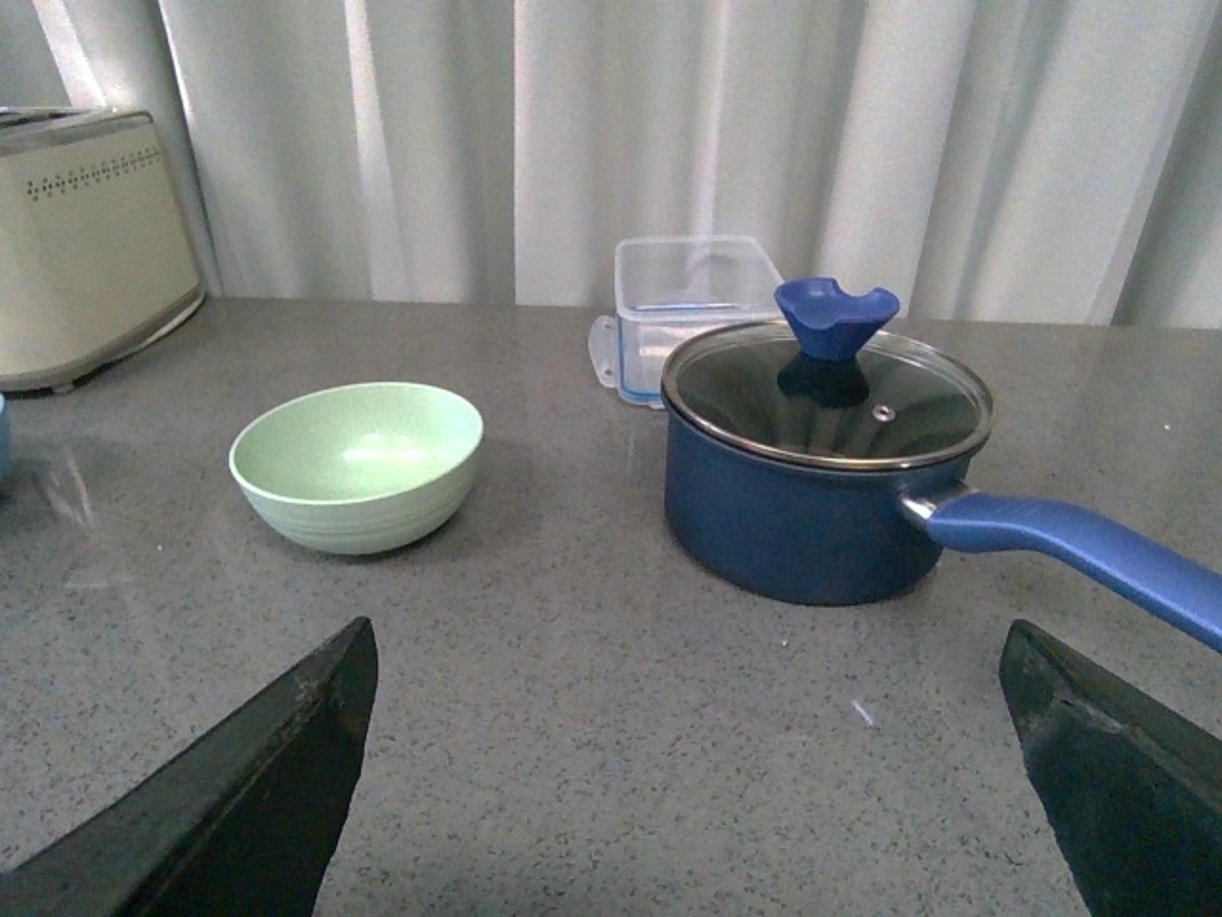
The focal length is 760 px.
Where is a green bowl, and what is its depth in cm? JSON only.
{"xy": [358, 465], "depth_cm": 47.4}
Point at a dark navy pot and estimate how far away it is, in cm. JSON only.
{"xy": [825, 461], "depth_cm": 33.6}
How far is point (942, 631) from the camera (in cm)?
37.2
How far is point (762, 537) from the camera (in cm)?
37.2
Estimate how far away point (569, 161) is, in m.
0.700
